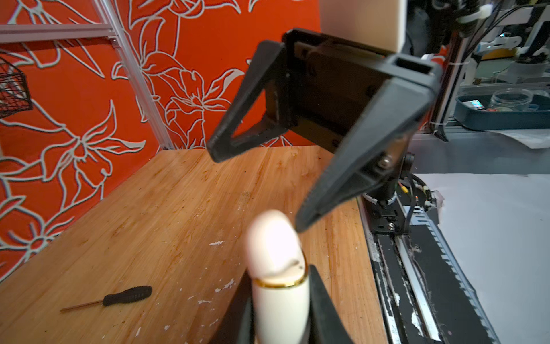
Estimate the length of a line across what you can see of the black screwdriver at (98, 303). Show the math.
Actual size: about 14.9 cm
Edges: (64, 312), (152, 290)
Apparent size = sqrt((152 - 64)^2 + (312 - 290)^2) = 91 px
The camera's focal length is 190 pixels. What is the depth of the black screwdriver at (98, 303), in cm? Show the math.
Depth = focal length * actual size / apparent size = 190 * 14.9 / 91 = 31.1 cm
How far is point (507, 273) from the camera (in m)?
0.289
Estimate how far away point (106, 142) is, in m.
0.610
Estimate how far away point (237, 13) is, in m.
0.564
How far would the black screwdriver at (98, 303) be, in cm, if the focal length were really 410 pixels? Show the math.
Depth = focal length * actual size / apparent size = 410 * 14.9 / 91 = 67.1 cm
